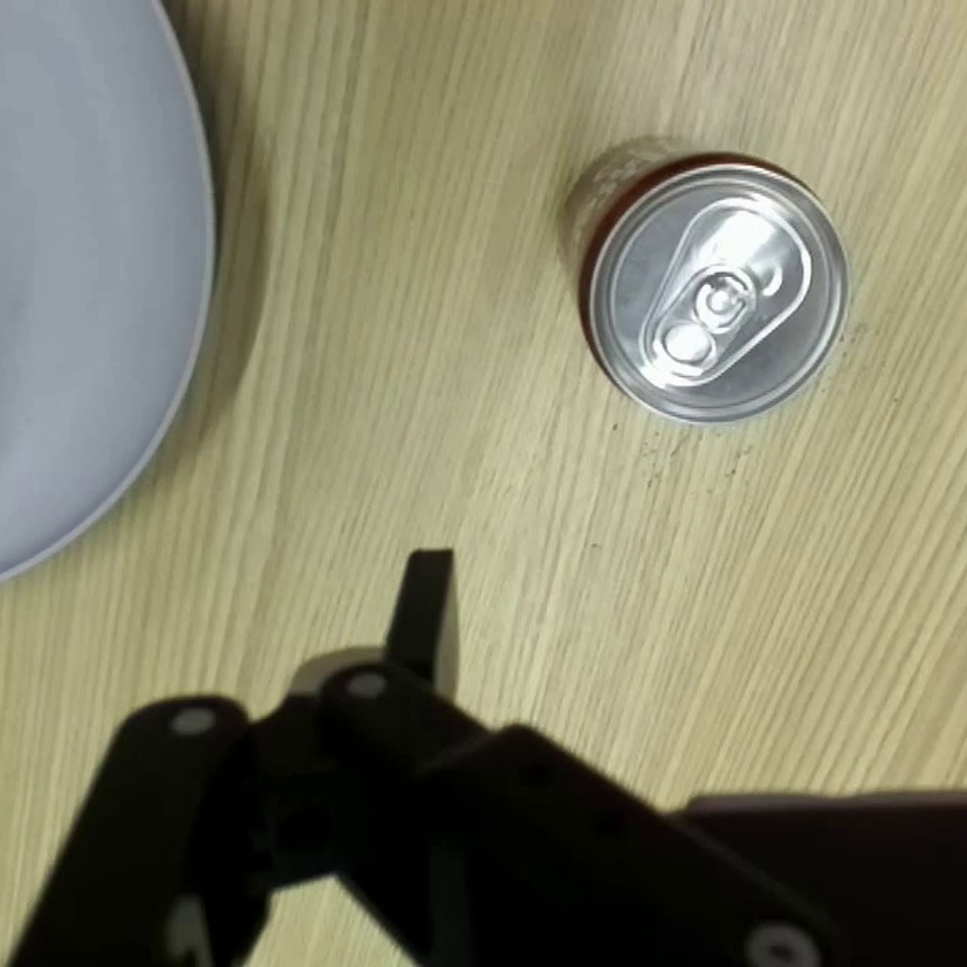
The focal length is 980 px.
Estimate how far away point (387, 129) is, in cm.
28.6
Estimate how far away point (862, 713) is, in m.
0.36
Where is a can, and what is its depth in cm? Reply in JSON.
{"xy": [704, 246], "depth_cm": 19.8}
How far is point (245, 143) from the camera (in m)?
0.29
